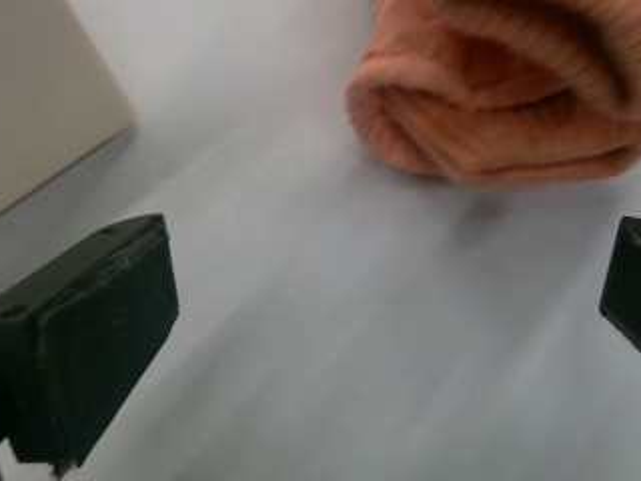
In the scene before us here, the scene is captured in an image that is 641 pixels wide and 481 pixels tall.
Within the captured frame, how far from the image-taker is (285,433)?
11.4cm

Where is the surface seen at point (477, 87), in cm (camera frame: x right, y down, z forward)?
(4.3, -4.2, 11.4)

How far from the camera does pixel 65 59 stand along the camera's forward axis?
122mm

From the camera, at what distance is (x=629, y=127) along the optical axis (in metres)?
0.106

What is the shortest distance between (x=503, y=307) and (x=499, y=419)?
0.032m

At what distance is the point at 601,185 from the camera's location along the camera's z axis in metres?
0.146

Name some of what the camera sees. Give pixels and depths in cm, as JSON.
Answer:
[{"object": "pink ribbed cuff", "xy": [519, 103], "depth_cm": 11.4}]

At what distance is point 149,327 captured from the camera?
0.078m

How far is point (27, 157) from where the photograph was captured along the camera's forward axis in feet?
0.433

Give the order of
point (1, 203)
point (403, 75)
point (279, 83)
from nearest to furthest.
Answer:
point (403, 75) → point (1, 203) → point (279, 83)

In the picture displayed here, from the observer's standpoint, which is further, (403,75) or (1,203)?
(1,203)

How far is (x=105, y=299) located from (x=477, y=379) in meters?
0.097

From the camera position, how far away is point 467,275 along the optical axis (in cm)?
13.1

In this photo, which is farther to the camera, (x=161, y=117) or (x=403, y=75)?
(x=161, y=117)

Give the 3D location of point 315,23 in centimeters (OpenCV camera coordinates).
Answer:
(-0.2, -8.7, 17.5)

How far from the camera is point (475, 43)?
11.5 cm

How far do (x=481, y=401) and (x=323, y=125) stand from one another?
0.103 metres

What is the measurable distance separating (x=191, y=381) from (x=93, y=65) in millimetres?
93
